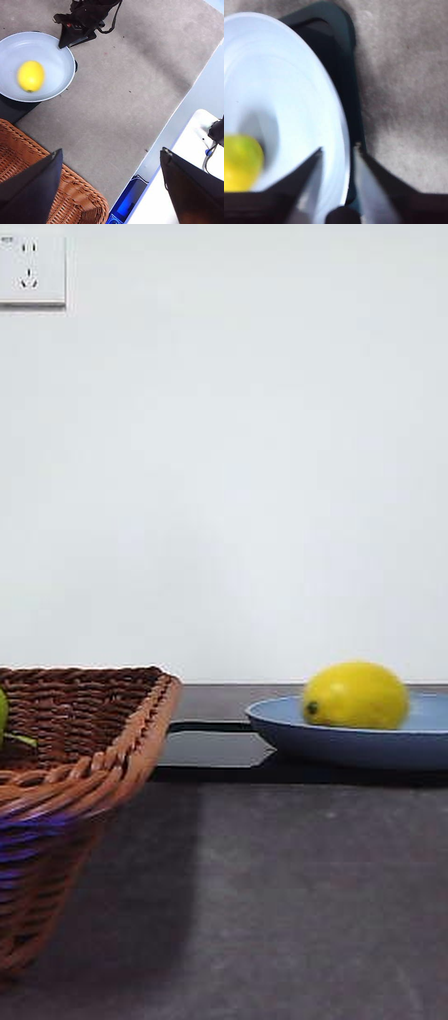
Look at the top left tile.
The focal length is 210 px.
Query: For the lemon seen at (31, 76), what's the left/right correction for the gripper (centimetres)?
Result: left 18.7 cm
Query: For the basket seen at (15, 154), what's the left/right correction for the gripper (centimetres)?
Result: left 20.2 cm
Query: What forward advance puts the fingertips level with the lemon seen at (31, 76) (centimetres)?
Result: roughly 37.3 cm
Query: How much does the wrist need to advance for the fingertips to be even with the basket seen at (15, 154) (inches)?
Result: roughly 10.6 in
